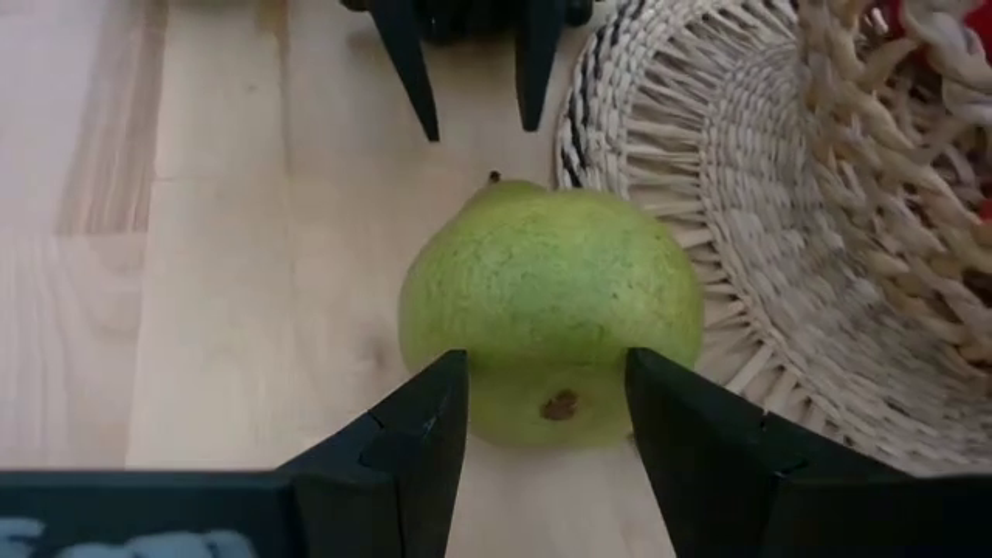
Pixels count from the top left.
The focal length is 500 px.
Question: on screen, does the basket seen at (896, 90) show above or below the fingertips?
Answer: In the shot, the basket seen at (896, 90) is above the fingertips.

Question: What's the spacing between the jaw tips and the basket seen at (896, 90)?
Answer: 0.125m away.

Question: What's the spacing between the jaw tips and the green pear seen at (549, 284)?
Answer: 0.018m away.

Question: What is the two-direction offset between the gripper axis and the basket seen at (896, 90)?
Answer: Move 0.099m to the right and 0.057m up.

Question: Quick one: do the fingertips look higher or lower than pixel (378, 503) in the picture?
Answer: In the picture, the fingertips appear higher than pixel (378, 503).

